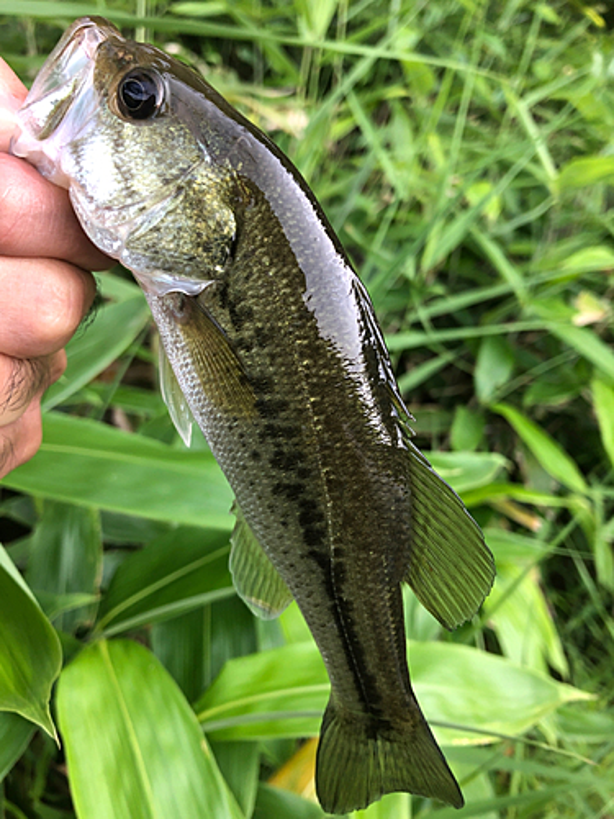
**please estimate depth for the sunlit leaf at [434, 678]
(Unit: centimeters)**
Approximately 25.8 centimeters.

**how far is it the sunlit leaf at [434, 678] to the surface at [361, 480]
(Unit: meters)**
0.119 meters

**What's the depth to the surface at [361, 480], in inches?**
Somewhere near 6.7 inches.

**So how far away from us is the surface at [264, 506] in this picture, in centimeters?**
It's about 17.6 centimeters away.

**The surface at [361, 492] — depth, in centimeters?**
It's roughly 17.1 centimeters from the lens.

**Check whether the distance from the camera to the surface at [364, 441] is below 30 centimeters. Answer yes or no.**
yes

